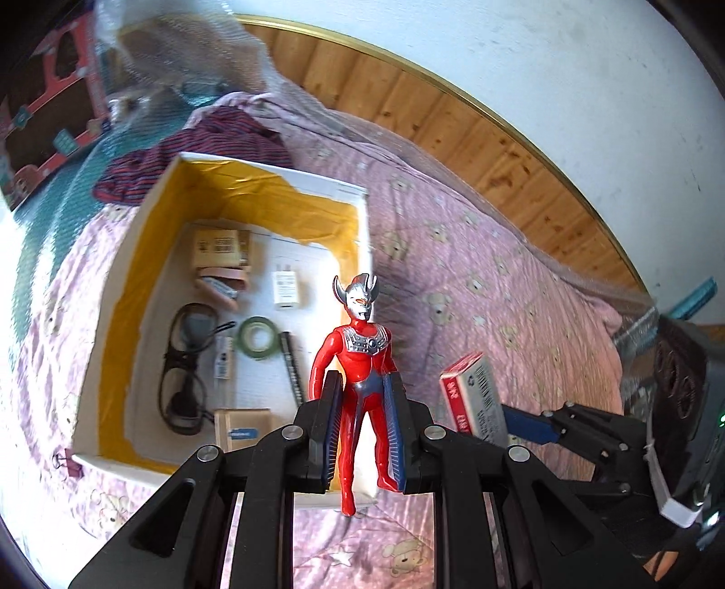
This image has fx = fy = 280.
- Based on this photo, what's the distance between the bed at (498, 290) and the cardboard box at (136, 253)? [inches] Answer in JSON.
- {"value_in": 23.4}
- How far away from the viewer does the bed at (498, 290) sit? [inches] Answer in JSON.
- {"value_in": 20.7}
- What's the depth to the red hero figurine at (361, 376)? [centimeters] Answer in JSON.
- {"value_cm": 11.6}
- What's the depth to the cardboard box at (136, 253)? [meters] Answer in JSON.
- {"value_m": 0.196}
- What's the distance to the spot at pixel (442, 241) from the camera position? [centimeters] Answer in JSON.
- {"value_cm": 51.6}
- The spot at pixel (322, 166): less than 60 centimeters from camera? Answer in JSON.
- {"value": true}
